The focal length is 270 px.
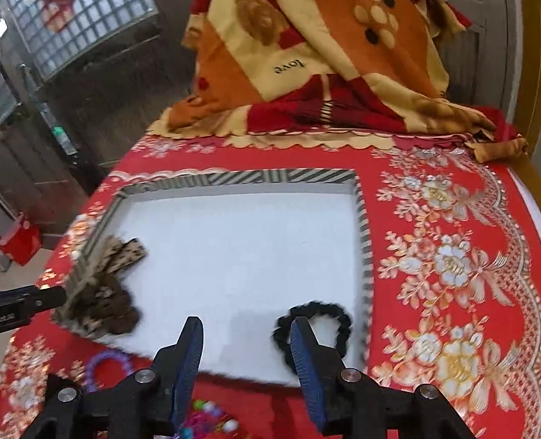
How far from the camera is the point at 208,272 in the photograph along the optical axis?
0.890 feet

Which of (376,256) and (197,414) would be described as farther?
(376,256)

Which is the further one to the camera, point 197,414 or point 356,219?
point 356,219

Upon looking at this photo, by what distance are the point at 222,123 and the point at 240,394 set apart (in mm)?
437

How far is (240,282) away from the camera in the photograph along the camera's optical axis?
257 mm

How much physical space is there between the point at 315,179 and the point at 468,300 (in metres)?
0.217

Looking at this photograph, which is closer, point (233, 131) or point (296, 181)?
point (296, 181)

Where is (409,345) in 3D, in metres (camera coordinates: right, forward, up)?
(0.123, 0.190, -0.103)

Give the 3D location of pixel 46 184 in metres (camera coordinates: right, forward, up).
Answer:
(-1.320, 1.184, 0.270)

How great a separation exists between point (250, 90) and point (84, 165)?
3.396ft

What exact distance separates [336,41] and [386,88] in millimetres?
129

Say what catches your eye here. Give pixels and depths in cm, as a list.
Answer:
- blanket (326, 57): 42.8 cm

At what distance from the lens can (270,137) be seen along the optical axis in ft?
1.430

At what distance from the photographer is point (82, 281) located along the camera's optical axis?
0.273 metres

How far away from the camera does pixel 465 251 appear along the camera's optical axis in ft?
0.790

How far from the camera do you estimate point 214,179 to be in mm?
335

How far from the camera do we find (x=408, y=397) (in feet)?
0.210

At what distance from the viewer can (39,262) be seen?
1610 mm
